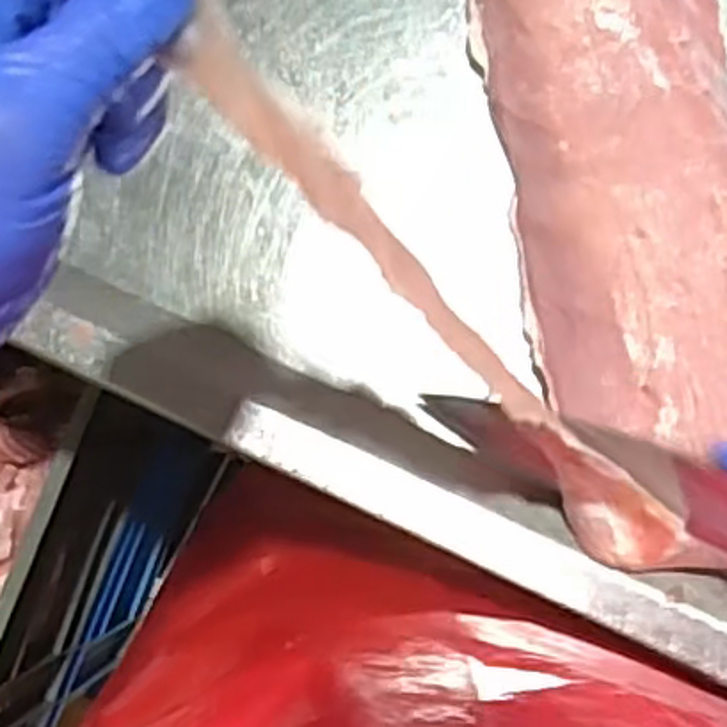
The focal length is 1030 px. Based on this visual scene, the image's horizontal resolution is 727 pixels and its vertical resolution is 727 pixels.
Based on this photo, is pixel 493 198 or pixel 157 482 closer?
pixel 493 198

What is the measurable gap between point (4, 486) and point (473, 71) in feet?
2.103

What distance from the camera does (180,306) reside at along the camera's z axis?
0.554 meters

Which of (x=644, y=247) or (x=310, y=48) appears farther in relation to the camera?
(x=310, y=48)

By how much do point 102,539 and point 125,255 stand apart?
1.977 feet

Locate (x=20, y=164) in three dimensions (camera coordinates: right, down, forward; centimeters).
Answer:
(-7.6, -4.4, 23.0)

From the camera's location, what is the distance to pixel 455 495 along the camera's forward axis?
51.8 centimetres

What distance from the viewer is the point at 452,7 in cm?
56.2

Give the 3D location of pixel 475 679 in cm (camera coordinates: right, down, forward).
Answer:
(4.0, 11.3, 36.4)

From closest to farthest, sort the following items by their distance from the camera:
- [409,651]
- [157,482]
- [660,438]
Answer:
[409,651], [660,438], [157,482]

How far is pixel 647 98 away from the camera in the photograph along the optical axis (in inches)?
19.83

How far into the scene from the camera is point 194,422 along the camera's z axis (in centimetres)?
53.4

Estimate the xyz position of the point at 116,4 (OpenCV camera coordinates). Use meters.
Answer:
(-0.057, -0.082, 0.239)

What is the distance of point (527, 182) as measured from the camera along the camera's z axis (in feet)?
1.751

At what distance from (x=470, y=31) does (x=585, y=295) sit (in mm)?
163

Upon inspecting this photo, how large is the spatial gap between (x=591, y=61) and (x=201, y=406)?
0.859 feet

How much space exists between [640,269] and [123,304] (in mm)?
267

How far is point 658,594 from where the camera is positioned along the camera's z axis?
500 millimetres

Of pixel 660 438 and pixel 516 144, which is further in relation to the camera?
pixel 516 144

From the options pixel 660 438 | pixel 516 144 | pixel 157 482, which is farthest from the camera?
pixel 157 482

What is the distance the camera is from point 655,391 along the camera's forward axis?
483 millimetres

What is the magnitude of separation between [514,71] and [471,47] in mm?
35

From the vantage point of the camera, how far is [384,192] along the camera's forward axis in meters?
0.557
